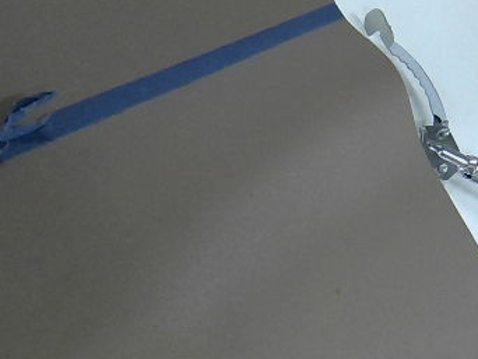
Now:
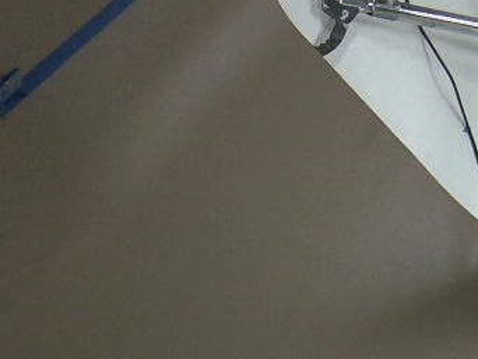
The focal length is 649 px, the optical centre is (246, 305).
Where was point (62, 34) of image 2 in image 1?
[130, 70]
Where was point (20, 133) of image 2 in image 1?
[23, 194]
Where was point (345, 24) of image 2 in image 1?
[442, 180]
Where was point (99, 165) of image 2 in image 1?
[139, 277]
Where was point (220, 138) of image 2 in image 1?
[319, 280]
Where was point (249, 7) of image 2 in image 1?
[379, 117]
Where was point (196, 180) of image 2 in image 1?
[277, 335]
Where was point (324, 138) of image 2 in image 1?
[448, 313]
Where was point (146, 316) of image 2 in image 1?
out of view
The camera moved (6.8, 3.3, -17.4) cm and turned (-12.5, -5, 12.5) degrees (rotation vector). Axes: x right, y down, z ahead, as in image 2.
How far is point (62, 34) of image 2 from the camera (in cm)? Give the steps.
Same point in image 1: (130, 70)
Lens distortion: small
Without the rotation = (130, 70) rotated by (12.5, 5, -12.5) degrees = (110, -71)
Parallax in y = -71 - 34 = -105 px
Pixels from centre = -71 - 305 = -376 px
Depth = (focal length * move down - pixels from centre * move ahead) / parallax = (649 * 3.3 - (-376) * (-17.4)) / (-105) = (2141.7 - 6542.4) / (-105) = -4400.7 / (-105) = 41.9 cm
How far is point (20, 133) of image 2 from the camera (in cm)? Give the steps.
Same point in image 1: (23, 194)
Lens distortion: small
Without the rotation = (23, 194) rotated by (12.5, 5, -12.5) degrees = (39, 94)
Parallax in y = 94 - 133 = -39 px
Pixels from centre = 94 - 305 = -211 px
Depth = (focal length * move down - pixels from centre * move ahead) / parallax = (649 * 3.3 - (-211) * (-17.4)) / (-39) = (2141.7 - 3671.4) / (-39) = -1529.7 / (-39) = 39.2 cm
